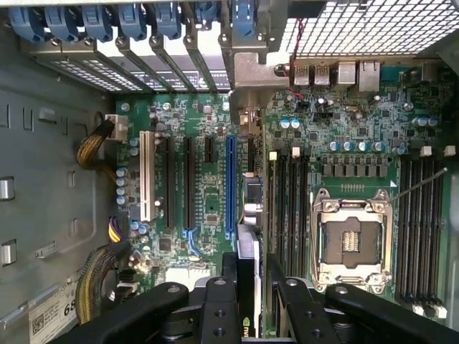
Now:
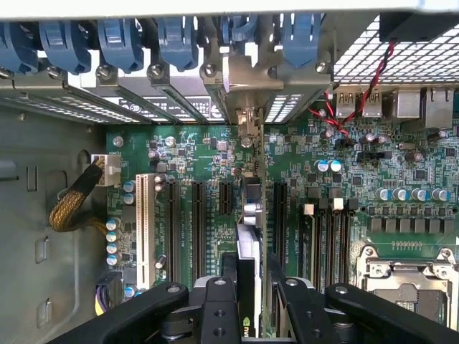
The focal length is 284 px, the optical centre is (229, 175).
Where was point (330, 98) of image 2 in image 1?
[287, 69]
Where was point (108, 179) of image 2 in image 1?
[118, 134]
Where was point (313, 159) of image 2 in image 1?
[279, 119]
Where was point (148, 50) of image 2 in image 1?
[150, 26]
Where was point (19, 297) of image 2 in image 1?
[57, 210]
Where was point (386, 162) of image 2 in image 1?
[336, 121]
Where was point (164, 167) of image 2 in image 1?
[162, 127]
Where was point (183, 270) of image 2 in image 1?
[176, 209]
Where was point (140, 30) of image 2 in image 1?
[144, 13]
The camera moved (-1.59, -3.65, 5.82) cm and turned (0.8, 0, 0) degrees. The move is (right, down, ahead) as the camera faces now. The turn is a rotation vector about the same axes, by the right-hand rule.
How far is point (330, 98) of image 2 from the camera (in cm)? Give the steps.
Same point in image 1: (287, 69)
Lens distortion: small
Corrected for the turn = (287, 69) rotated by (-0.8, 0, 0) degrees = (287, 73)
Disparity in x = 287 - 330 = -43 px
Pixels from centre = 287 - 229 = 58 px
Depth = (focal length * move right - pixels from centre * move ahead) / disparity = (284 * (-1.59) - 58 * 5.82) / (-43) = (-451.56 - 337.56) / (-43) = -789.12 / (-43) = 18.4 cm
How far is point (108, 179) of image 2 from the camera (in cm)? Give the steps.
Same point in image 1: (118, 134)
Lens distortion: small
Corrected for the turn = (118, 134) rotated by (-0.8, 0, 0) degrees = (118, 138)
Disparity in y = 138 - 179 = -41 px
Pixels from centre = 138 - 175 = -37 px
Depth = (focal length * move down - pixels from centre * move ahead) / disparity = (284 * (-3.65) - (-37) * 5.82) / (-41) = (-1036.6 - (-215.34)) / (-41) = -821.26 / (-41) = 20.0 cm
